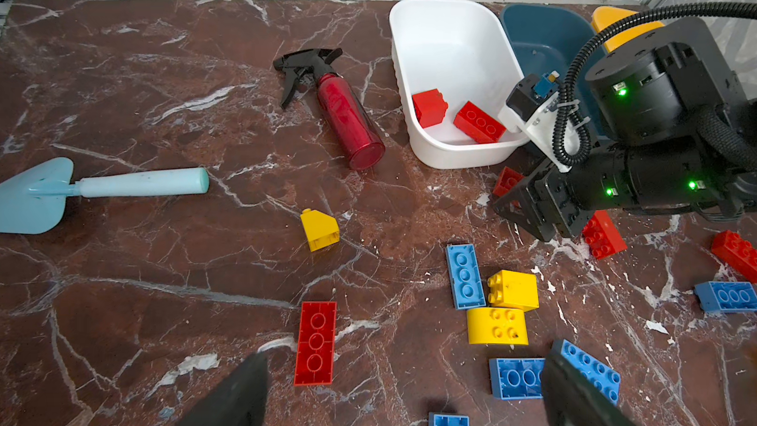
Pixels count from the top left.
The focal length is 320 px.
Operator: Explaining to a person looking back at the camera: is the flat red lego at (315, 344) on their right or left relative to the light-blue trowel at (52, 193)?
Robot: left
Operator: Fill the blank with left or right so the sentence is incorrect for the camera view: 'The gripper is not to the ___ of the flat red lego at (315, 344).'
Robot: right
